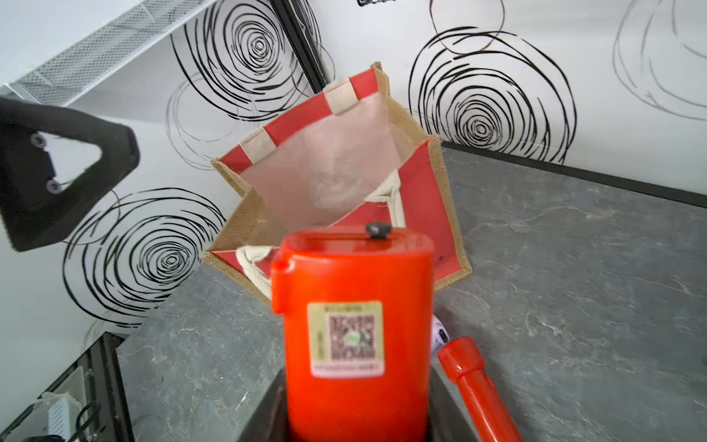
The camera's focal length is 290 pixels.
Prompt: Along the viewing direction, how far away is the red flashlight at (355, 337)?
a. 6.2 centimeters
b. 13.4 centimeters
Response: a

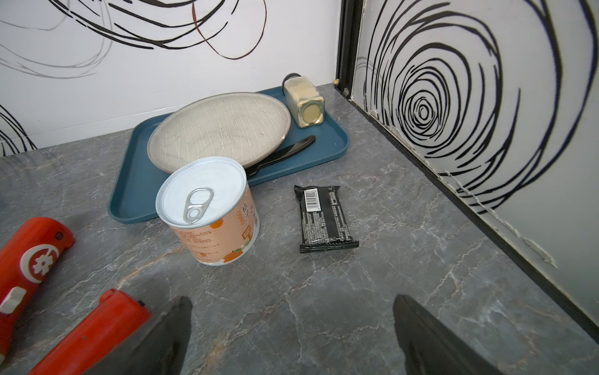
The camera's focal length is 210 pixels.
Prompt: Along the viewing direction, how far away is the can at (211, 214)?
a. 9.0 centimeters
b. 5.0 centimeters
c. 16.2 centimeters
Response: c

